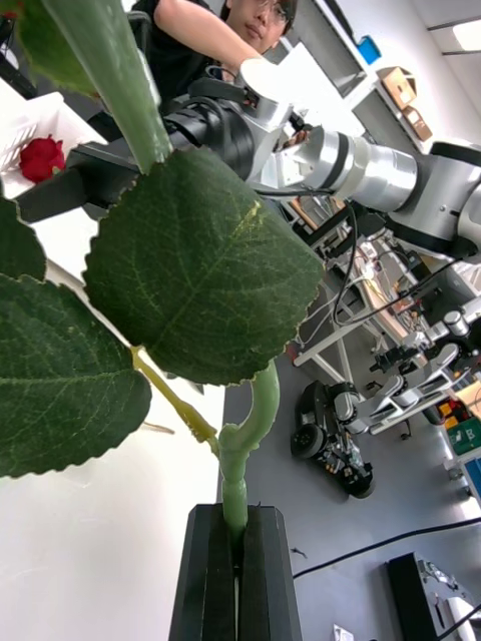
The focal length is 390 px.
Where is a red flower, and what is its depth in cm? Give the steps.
Position in the image: (39, 158)
Endpoints: (19, 164), (63, 154)
Span in pixels = sqrt((63 - 19)^2 + (164 - 154)^2) = 45 px
Actual span ≈ 7.2 cm
Distance from the camera = focal length * actual span / span in pixels = 390 * 7.2 / 45 = 62.4 cm
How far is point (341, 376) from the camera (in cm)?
324.2
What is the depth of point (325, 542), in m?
1.962
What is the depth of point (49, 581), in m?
0.359
